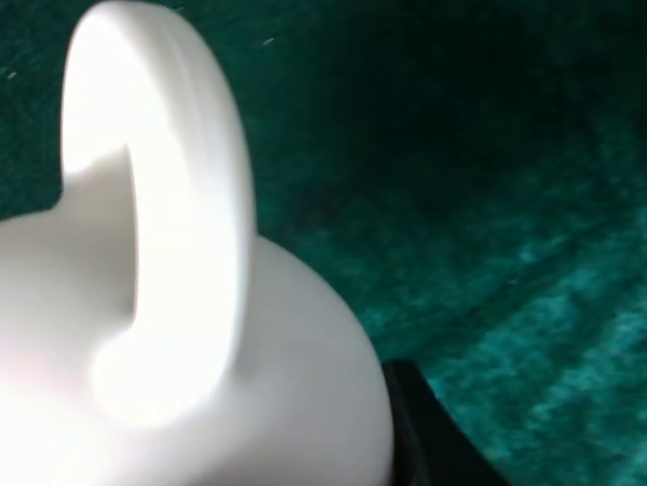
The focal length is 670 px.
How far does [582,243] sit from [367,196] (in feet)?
0.271

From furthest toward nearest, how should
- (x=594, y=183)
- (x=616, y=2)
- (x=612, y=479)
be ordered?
(x=612, y=479) → (x=594, y=183) → (x=616, y=2)

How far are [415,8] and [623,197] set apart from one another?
10.3cm

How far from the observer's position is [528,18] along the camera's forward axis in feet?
0.744

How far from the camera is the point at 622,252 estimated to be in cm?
25.4

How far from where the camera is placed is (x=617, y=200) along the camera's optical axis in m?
0.248

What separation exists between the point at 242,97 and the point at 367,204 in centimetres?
5.9

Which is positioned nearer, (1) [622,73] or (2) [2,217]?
(1) [622,73]

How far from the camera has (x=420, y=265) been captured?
25.7 cm

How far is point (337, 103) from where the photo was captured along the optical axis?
237 millimetres

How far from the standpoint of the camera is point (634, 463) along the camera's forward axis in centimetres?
28.7

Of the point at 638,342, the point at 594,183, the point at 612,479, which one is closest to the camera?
the point at 594,183

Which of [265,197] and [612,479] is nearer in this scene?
[265,197]

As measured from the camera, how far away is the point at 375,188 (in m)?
0.247

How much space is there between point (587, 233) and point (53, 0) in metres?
0.206

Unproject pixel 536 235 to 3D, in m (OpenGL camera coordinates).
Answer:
(0.080, 0.003, -0.252)

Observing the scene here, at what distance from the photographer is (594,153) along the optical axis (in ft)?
0.794

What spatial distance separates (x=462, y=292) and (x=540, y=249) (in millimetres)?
33

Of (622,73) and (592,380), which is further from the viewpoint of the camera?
(592,380)

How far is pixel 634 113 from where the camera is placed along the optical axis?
23.7cm

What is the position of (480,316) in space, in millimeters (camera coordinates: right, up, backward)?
(61, -29, -264)

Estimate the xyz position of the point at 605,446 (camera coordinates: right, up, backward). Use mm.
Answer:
(118, -85, -284)

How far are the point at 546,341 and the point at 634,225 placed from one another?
0.055m
